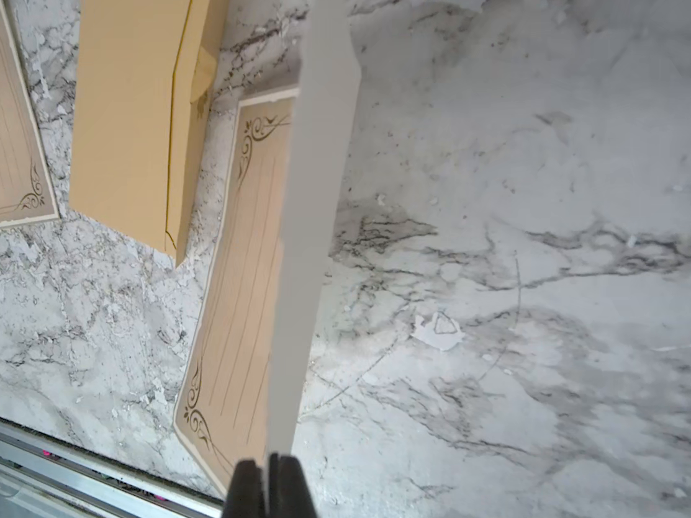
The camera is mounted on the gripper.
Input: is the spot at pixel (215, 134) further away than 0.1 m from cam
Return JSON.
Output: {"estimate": true}
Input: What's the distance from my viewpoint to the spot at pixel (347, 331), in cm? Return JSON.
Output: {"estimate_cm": 25.6}
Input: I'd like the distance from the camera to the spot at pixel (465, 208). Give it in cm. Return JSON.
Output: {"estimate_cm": 22.5}
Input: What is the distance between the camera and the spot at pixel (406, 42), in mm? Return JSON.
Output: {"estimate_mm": 213}
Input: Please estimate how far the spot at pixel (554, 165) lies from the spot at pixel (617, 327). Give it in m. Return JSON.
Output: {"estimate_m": 0.075}
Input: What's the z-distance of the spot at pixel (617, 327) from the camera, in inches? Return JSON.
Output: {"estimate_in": 8.8}
